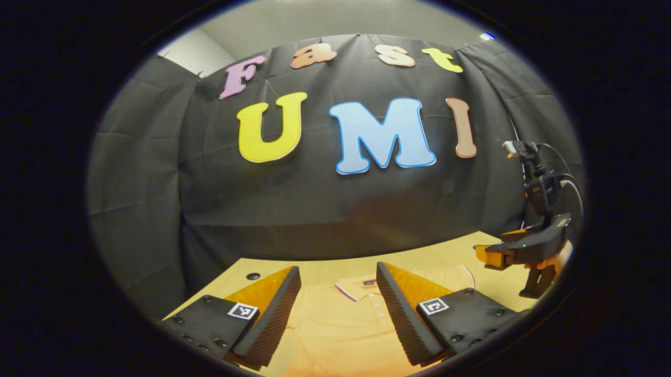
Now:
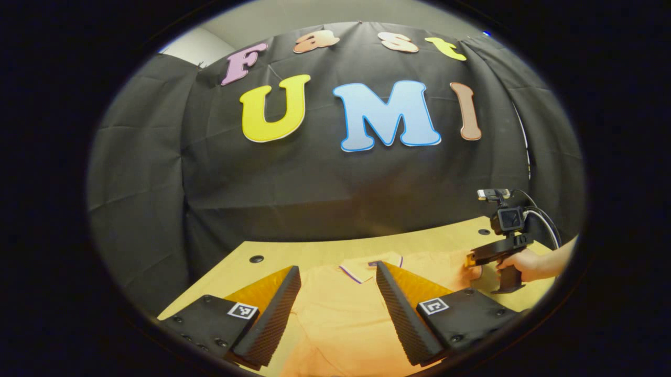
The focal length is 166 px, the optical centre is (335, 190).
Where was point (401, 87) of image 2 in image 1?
[397, 106]
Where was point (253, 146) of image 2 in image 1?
[250, 165]
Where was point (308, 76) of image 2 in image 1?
[305, 94]
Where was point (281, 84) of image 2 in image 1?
[277, 101]
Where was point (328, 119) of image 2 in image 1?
[324, 139]
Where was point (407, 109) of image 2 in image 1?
[402, 129]
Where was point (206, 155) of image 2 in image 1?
[203, 171]
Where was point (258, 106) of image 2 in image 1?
[255, 124]
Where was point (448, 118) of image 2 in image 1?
[443, 136]
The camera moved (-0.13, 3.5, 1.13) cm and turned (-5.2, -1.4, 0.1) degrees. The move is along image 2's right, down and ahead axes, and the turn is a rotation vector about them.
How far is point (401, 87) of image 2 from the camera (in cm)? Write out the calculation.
In image 1: (397, 106)
Lens distortion: too large to triangulate
Depth ≈ 52.4 cm
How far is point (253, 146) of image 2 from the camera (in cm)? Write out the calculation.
In image 1: (250, 165)
Lens distortion: too large to triangulate
Depth ≈ 62.7 cm
